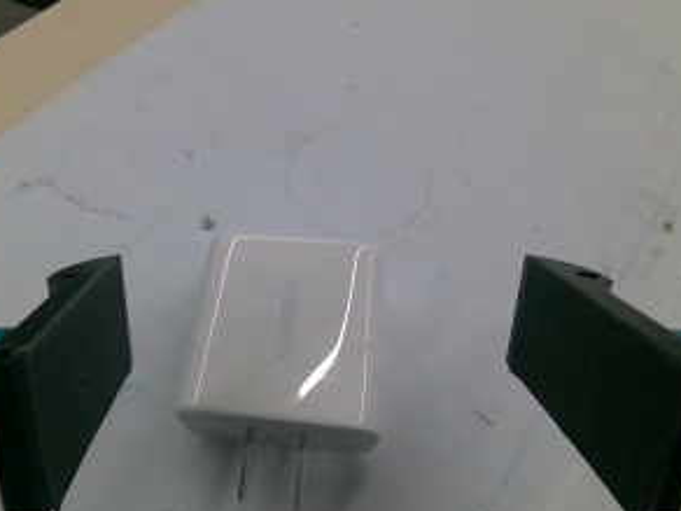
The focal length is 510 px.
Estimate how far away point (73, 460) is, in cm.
8.0
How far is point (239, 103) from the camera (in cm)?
19.7
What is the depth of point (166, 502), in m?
0.13
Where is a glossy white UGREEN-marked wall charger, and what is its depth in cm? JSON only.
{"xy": [281, 386], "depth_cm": 11.6}
